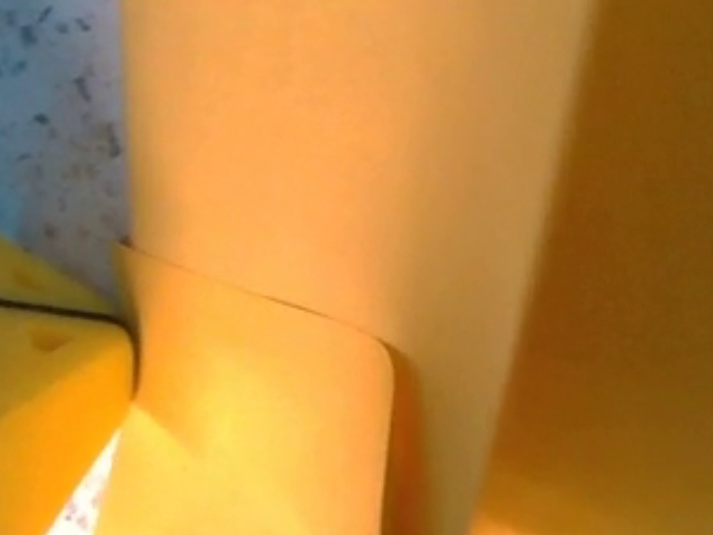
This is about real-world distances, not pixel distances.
How far from the spot at x=598, y=297 is the spot at x=98, y=462?
=> 8.8 cm.
Of the two, the spot at x=598, y=297 and the spot at x=261, y=207, which is closest to the camera?
=> The spot at x=598, y=297.
Compare the depth of the spot at x=24, y=192 and the spot at x=489, y=98; which is closer to the camera?
=> The spot at x=489, y=98.
Tell me: the spot at x=93, y=48 or the spot at x=98, y=462, which is nearer the camera?
=> The spot at x=93, y=48.
